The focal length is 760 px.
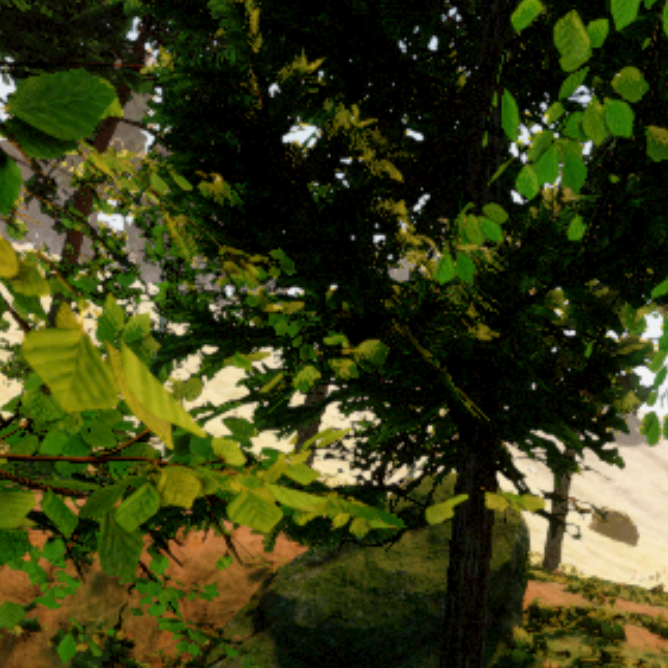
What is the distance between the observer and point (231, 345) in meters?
5.19

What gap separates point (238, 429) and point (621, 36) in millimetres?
6374

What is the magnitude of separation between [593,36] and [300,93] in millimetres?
2361

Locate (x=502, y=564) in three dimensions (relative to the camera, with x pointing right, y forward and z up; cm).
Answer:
(263, 1126, -361)

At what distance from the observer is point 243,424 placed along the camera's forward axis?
294cm

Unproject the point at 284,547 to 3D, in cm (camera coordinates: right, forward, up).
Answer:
(-88, 1366, -391)

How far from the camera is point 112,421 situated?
105 inches

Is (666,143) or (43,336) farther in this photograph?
(666,143)

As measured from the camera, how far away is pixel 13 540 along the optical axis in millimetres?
1310

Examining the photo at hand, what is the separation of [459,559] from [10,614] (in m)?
5.28

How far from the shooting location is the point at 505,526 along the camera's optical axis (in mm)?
12112

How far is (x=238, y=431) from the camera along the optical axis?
2953 mm

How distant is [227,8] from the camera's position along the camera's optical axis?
4.14m

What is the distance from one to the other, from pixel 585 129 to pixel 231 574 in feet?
38.9

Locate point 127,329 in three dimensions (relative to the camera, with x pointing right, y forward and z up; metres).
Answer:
(-0.66, 2.77, -0.02)

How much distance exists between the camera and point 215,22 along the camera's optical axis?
8512 millimetres

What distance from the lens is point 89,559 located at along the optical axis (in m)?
12.1

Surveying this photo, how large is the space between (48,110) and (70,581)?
8.32 feet

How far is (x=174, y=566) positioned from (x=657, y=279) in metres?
8.98
